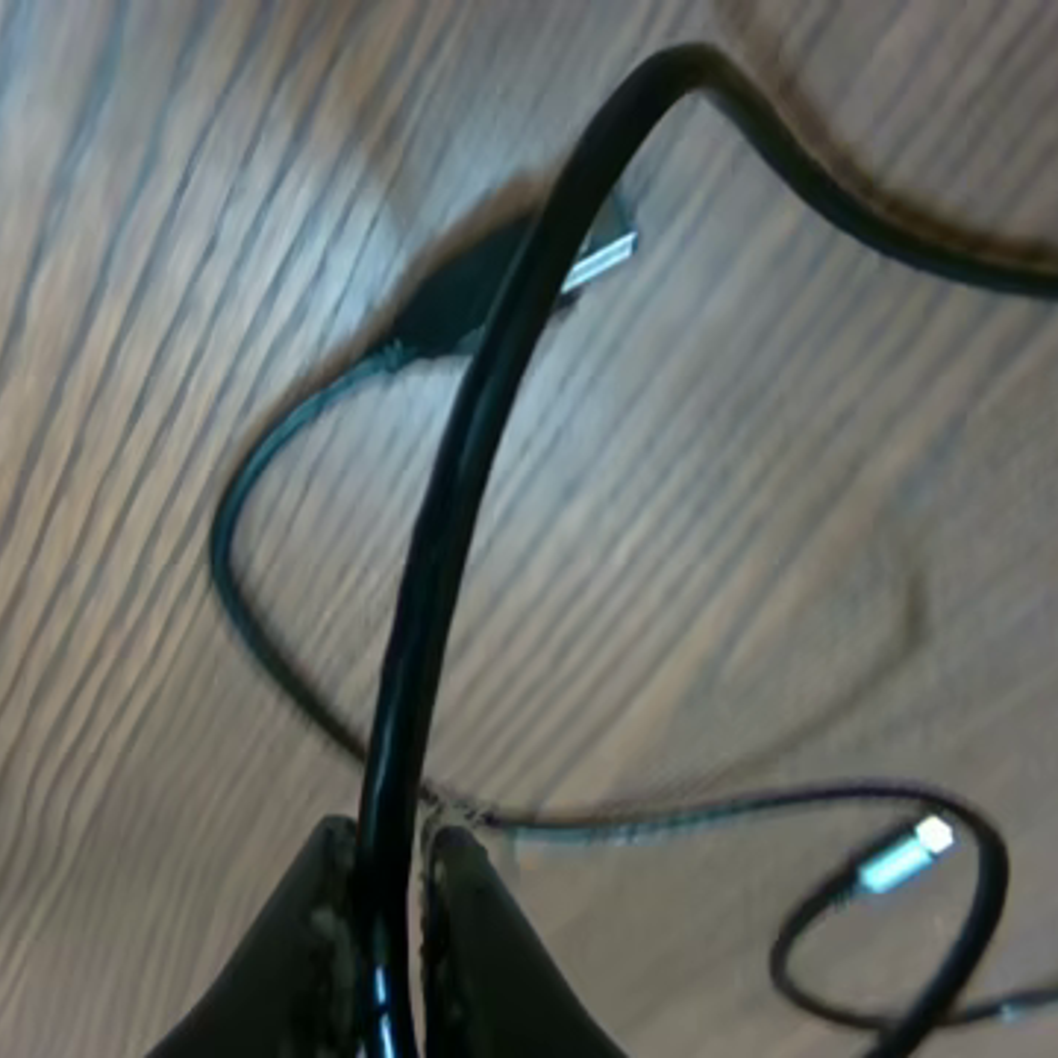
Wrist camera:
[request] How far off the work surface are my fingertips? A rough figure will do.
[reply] Around 10 cm
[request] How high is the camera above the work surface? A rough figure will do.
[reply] Around 15 cm
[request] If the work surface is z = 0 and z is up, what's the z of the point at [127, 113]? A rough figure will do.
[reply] Around 0 cm
